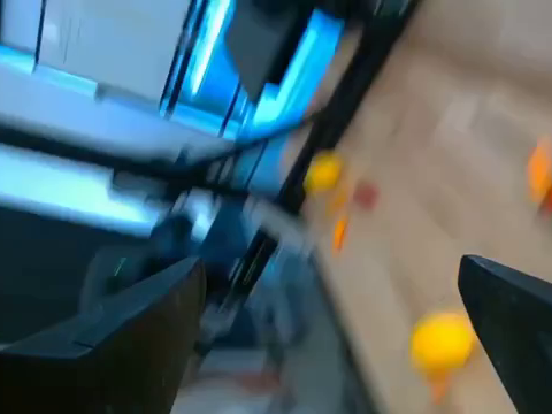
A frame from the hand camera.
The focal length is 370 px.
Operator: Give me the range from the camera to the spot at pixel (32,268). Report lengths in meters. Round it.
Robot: 2.48 meters
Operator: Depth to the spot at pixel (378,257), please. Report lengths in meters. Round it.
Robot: 0.51 meters
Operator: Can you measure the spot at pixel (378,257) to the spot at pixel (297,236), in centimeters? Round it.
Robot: 20 centimeters
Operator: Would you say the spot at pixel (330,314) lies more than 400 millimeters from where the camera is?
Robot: yes
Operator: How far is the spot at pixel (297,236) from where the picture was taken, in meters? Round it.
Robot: 0.68 meters
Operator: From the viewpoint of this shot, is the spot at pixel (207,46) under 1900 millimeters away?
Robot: no
